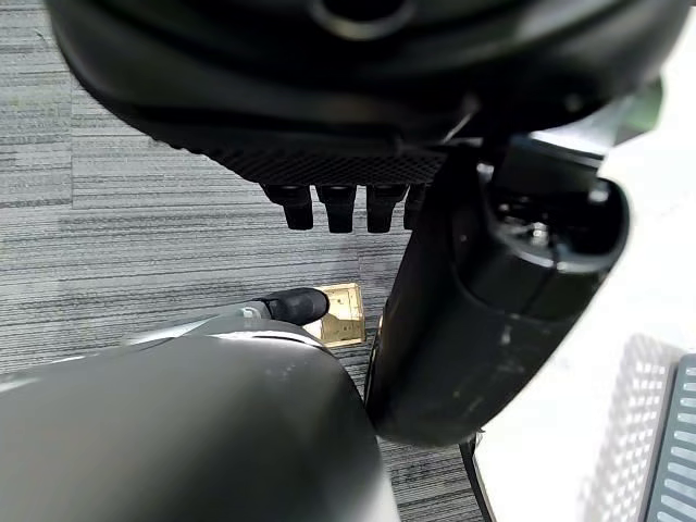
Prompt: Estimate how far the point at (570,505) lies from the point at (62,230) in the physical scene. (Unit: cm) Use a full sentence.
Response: Taking depth into account, the point at (62,230) and the point at (570,505) are 78.1 cm apart.

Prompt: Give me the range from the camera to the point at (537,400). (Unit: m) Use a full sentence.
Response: From the viewpoint of this photo, the point at (537,400) is 0.278 m away.

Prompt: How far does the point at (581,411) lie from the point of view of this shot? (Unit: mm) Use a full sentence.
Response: The point at (581,411) is at a depth of 286 mm.

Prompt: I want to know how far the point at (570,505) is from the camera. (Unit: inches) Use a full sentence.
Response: The z-distance from the camera to the point at (570,505) is 10.6 in.

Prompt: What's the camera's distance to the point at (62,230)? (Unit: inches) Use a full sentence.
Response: The point at (62,230) is at a depth of 21.8 in.

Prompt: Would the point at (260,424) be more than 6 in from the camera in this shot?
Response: no

